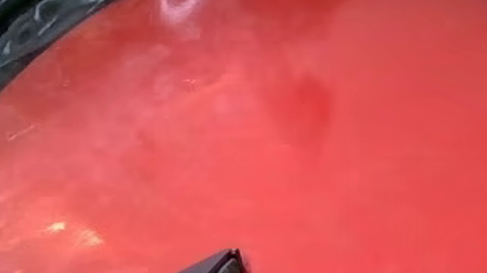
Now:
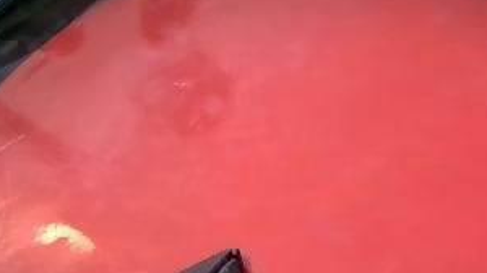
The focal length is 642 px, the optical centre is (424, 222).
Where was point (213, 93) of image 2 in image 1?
[223, 93]
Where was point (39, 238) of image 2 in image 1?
[44, 229]
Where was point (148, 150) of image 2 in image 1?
[156, 147]
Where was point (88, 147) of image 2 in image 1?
[97, 141]
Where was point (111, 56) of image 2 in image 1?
[124, 51]
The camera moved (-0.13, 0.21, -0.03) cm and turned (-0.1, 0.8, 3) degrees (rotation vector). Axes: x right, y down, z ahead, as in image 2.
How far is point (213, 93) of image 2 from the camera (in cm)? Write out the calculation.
Match in image 1: (223, 93)
Lens distortion: small
Without the rotation = (223, 93) rotated by (0.1, -0.8, -3) degrees = (206, 102)
Disparity in y = 102 - 93 = 9 px, too small to triangulate
Depth by eye ≈ 13.8 cm
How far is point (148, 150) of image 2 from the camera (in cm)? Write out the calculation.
Match in image 1: (156, 147)
Lens distortion: small
Without the rotation = (156, 147) rotated by (0.1, -0.8, -3) degrees = (142, 160)
Disparity in y = 160 - 150 = 10 px
Pixels from centre = 160 - 222 = -62 px
Depth = (focal length × move down - pixels from centre × move ahead) / disparity = (642 × 0.21 - (-62) × (-0.03)) / 10 = (134.82 - 1.86) / 10 = 132.96 / 10 = 13.3 cm
